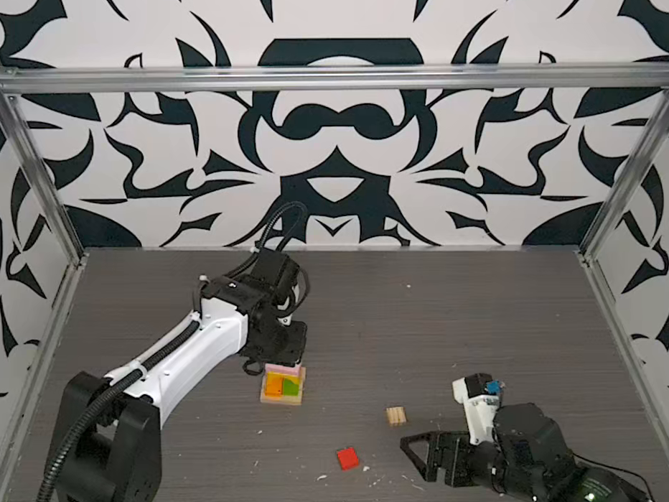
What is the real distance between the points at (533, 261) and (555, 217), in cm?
10.5
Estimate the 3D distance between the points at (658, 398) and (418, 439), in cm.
61.4
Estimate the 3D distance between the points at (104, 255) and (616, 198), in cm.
113.3
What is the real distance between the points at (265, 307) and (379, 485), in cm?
40.4
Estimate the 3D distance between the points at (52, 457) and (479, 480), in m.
0.495
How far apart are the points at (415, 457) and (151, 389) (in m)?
0.391
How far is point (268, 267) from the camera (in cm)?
73.8
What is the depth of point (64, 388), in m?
0.499
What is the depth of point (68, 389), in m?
0.498
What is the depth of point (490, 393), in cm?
72.3
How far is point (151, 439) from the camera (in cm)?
50.7
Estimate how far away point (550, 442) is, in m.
0.594
